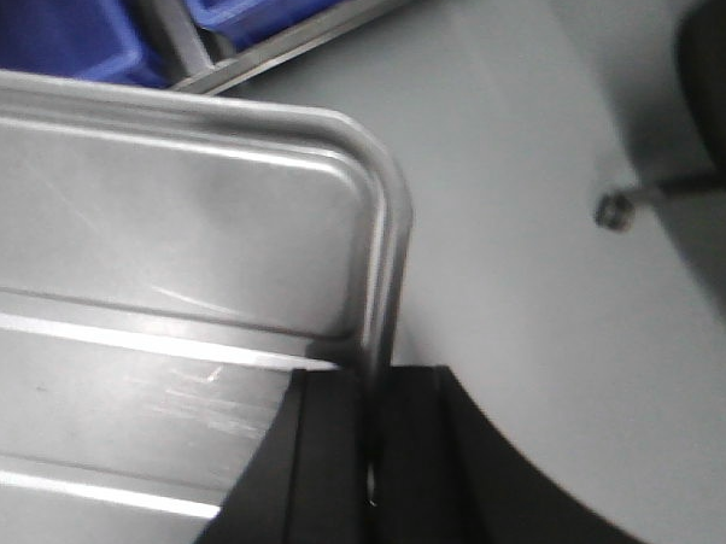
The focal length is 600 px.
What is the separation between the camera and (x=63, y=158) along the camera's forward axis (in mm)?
133

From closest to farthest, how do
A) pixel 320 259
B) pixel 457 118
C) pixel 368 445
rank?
1. pixel 368 445
2. pixel 320 259
3. pixel 457 118

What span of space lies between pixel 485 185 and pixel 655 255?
0.323m

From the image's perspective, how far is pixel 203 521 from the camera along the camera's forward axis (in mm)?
160

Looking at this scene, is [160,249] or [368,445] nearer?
[368,445]

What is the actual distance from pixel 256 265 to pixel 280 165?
0.024 m

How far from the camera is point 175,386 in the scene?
0.146m

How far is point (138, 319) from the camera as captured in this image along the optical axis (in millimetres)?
143

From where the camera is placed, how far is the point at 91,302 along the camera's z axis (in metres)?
0.143

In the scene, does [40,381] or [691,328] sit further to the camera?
[691,328]

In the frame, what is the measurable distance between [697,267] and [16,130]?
1151 millimetres

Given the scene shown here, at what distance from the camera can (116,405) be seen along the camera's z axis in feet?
0.488

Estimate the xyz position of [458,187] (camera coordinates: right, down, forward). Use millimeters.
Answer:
(169, -149, 1043)

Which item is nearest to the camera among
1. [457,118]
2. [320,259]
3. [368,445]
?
[368,445]

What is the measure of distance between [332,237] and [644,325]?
1.025 metres

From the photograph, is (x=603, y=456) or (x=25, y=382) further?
(x=603, y=456)

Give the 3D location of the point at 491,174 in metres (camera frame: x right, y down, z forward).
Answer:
(0.223, -0.170, 1.032)

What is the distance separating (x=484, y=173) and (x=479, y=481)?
99.6 centimetres

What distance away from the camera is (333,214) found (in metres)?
0.130

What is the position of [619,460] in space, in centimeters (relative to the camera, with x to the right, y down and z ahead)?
(43.2, 31.7, 102.7)

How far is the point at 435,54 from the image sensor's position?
100.2 centimetres

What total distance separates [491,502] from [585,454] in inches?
42.03

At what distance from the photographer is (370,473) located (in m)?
0.090
